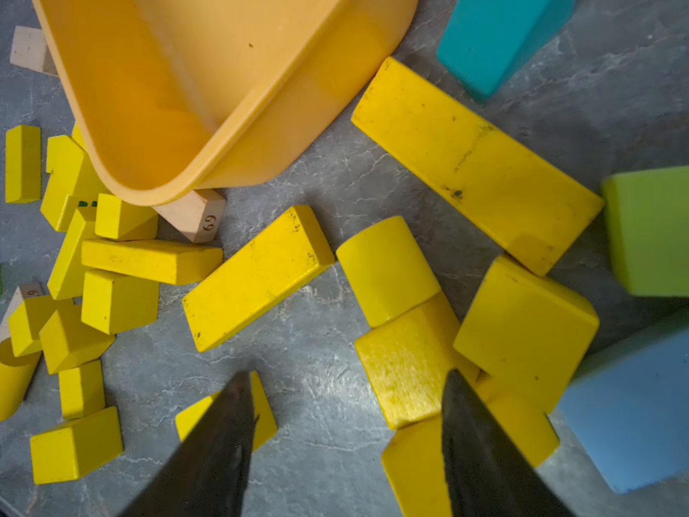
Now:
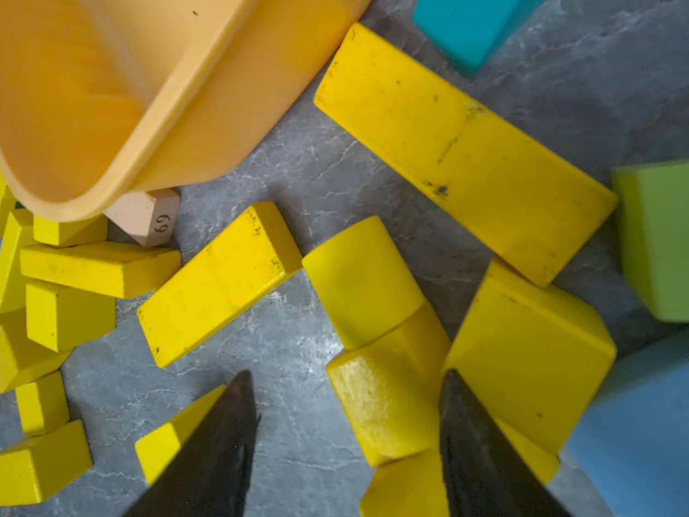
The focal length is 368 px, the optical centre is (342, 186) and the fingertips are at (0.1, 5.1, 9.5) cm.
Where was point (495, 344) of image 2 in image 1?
[499, 320]
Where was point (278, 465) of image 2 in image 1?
[301, 448]
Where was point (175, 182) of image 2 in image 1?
[232, 182]
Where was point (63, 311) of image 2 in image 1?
[117, 297]
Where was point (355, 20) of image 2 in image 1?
[388, 54]
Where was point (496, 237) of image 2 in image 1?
[502, 233]
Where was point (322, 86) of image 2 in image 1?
[358, 107]
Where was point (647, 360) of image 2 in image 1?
[630, 342]
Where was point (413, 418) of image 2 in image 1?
[429, 385]
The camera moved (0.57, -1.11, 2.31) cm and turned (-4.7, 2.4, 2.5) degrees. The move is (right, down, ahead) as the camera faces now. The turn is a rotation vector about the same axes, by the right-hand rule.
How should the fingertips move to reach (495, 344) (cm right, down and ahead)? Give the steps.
Match in image 1: (499, 320)
Lens distortion: small
Without the rotation = (499, 320) rotated by (4.7, -2.4, -2.5) degrees = (482, 279)
Disparity in y = 279 - 344 = -65 px
Pixels from centre = 279 - 186 = 93 px
Depth = (focal length × move down - pixels from centre × move ahead) / disparity = (368 × (-1.11) - 93 × 2.31) / (-65) = (-408.48 - 214.83) / (-65) = -623.31 / (-65) = 9.6 cm
Right of the camera ≈ 4.0 cm
Down from the camera ≈ 3.8 cm
Offset = (right, down, depth) - fingertips = (4.0, 3.8, 9.6) - (0.1, 5.1, 9.5) = (3.9, -1.3, 0.1) cm
Would the fingertips close on that exact spot? maybe
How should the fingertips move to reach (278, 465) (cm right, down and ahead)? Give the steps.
Match in image 1: (301, 448)
Lens distortion: small
Without the rotation = (301, 448) rotated by (4.7, -2.4, -2.5) degrees = (298, 408)
Disparity in y = 408 - 465 = -57 px
Pixels from centre = 408 - 186 = 222 px
Depth = (focal length × move down - pixels from centre × move ahead) / disparity = (368 × (-1.11) - 222 × 2.31) / (-57) = (-408.48 - 512.82) / (-57) = -921.3 / (-57) = 16.2 cm
Right of the camera ≈ -2.9 cm
Down from the camera ≈ 11.5 cm
Offset = (right, down, depth) - fingertips = (-2.9, 11.5, 16.2) - (0.1, 5.1, 9.5) = (-3.0, 6.4, 6.7) cm
Would the fingertips close on that exact spot? no
